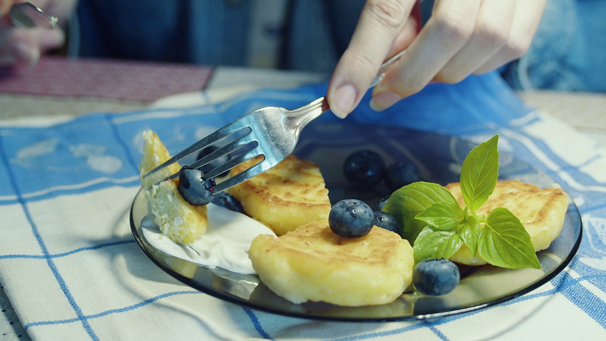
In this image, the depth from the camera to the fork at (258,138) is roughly 33.6 cm.
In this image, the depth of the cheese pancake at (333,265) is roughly 27.6 cm.
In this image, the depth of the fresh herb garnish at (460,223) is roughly 31.0 cm.
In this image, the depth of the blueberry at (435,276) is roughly 27.9 cm.
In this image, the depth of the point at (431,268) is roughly 28.0 cm.
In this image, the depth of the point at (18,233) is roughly 35.1 cm.
